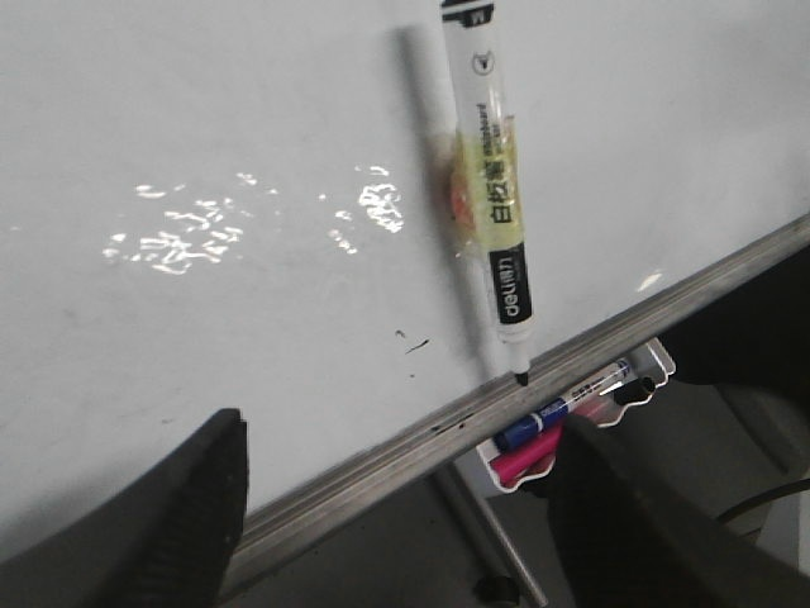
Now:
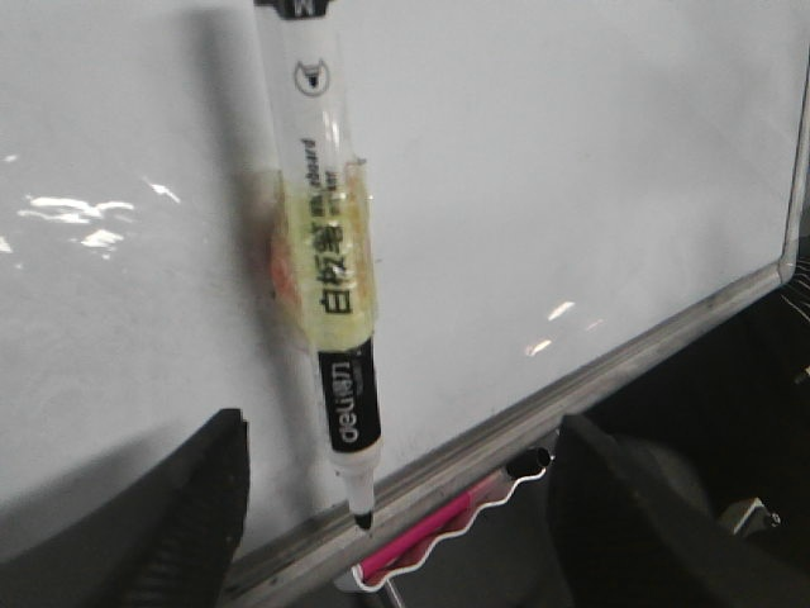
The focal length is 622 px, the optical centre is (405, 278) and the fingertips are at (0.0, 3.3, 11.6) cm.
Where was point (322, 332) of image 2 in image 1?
[492, 237]
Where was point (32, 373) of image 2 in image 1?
[322, 271]
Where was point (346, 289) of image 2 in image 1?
[507, 205]
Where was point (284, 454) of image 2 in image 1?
[461, 337]
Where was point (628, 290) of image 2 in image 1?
[715, 216]
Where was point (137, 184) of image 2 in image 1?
[370, 150]
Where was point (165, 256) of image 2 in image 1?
[386, 196]
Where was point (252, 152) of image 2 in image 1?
[433, 122]
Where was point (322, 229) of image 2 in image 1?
[491, 164]
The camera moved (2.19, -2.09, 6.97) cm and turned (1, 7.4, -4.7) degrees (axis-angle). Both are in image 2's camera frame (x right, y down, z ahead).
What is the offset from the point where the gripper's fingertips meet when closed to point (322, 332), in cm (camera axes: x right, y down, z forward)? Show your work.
Same point in image 1: (492, 237)
Lens distortion: small
Without the rotation = (492, 237) rotated by (-1, -7.4, 4.7) degrees = (414, 252)
Shift in x = 414 − 322 = 92 px
Pixels from centre = 414 − 405 = 9 px
Depth = (focal length × move right − pixels from centre × move ahead) / shift = (622 × 2.19 − 9 × 6.97) / 92 = (1362.18 − 62.73) / 92 = 1299.45 / 92 = 14.1 cm
Right of the camera = (x − centre x) × depth / focal length = (322 − 405) × 14.1 / 622 = -1.9 cm
Down from the camera = (y − centre y) × depth / focal length = (332 − 278) × 14.1 / 622 = 1.2 cm
Offset = (right, down, depth) − fingertips = (-1.9, 1.2, 14.1) − (0.0, 3.3, 11.6) = (-1.9, -2.1, 2.5) cm
Would the fingertips close on that exact spot? no
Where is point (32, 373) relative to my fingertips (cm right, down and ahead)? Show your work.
Same point in image 1: (322, 271)
Lens distortion: small
Without the rotation = (322, 271) rotated by (-1, -7.4, 4.7) degrees = (239, 272)
Shift in x = 239 − 32 = 207 px
Pixels from centre = 239 − 405 = -166 px
Depth = (focal length × move right − pixels from centre × move ahead) / shift = (622 × 2.19 − (-166) × 6.97) / 207 = (1362.18 − (-1157.02)) / 207 = 2519.2 / 207 = 12.2 cm
Right of the camera = (x − centre x) × depth / focal length = (32 − 405) × 12.2 / 622 = -7.3 cm
Down from the camera = (y − centre y) × depth / focal length = (373 − 278) × 12.2 / 622 = 1.9 cm
Offset = (right, down, depth) − fingertips = (-7.3, 1.9, 12.2) − (0.0, 3.3, 11.6) = (-7.3, -1.4, 0.6) cm
Would the fingertips close on that exact spot? no
